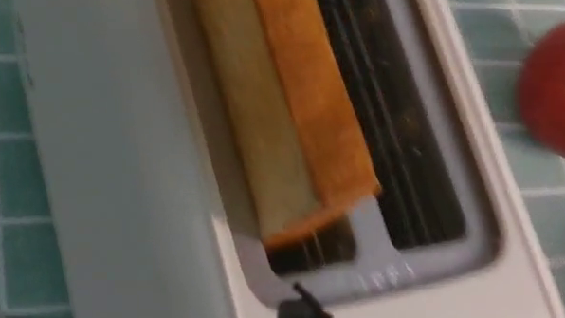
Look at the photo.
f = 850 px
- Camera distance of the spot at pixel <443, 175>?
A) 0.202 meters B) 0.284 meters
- B)
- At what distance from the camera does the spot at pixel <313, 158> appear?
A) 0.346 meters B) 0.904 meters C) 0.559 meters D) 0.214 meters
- D)
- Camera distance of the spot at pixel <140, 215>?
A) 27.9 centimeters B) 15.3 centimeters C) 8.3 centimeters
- A)
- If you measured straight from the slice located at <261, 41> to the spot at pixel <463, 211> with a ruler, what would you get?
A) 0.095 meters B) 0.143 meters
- A)
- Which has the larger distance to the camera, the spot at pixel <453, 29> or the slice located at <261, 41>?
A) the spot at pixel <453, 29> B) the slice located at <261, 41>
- A)
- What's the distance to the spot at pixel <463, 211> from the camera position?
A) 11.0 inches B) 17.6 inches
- A)
